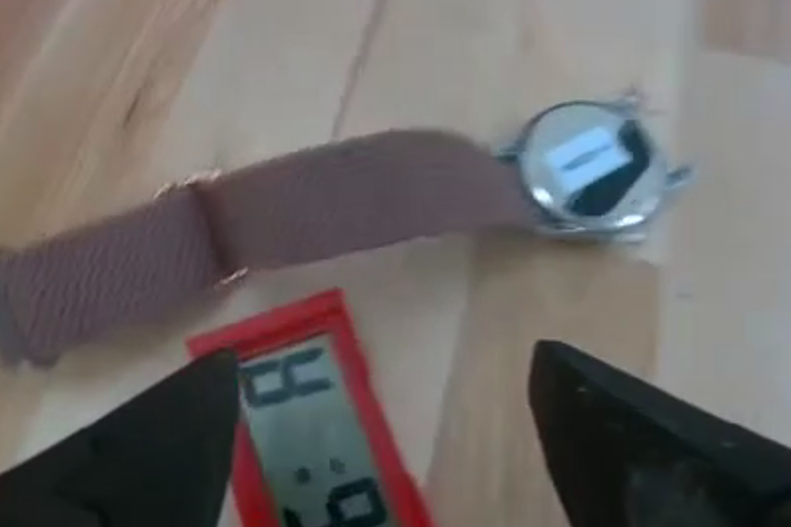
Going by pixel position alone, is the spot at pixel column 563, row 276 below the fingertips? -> No.
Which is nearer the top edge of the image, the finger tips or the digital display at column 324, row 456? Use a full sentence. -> The finger tips are closer to the top edge than the digital display at column 324, row 456.
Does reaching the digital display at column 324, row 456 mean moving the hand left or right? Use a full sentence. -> With respect to the fingers, the digital display at column 324, row 456 is located on the left.
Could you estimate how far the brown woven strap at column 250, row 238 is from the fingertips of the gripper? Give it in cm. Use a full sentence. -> Right now, the brown woven strap at column 250, row 238 is 4.8 cm from the gripper tips.
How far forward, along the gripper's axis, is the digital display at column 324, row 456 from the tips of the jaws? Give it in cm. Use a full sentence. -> The digital display at column 324, row 456 lies ahead of the gripper tips, along the gripper axis, by 1.5 cm.
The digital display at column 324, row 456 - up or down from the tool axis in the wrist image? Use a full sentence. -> Seen from the hand camera, aiming at the digital display at column 324, row 456 calls for a shift down.
